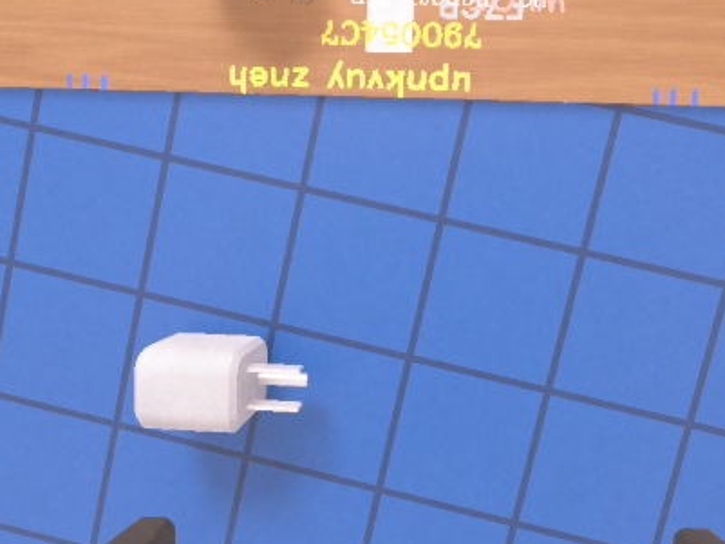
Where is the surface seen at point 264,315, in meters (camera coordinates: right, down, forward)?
(-0.036, 0.016, 0.240)

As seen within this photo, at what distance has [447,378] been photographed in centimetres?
23.3

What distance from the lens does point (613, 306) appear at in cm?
22.3

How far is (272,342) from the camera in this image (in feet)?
0.790

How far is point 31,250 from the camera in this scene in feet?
0.821

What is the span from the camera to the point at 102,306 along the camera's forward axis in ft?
0.815

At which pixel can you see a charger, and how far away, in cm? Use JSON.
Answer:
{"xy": [208, 382], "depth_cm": 20.5}

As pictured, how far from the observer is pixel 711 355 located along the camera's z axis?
220 mm

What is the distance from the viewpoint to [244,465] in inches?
9.71

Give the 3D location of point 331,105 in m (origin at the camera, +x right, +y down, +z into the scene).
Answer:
(-0.011, -0.060, 0.230)

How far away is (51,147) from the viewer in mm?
245
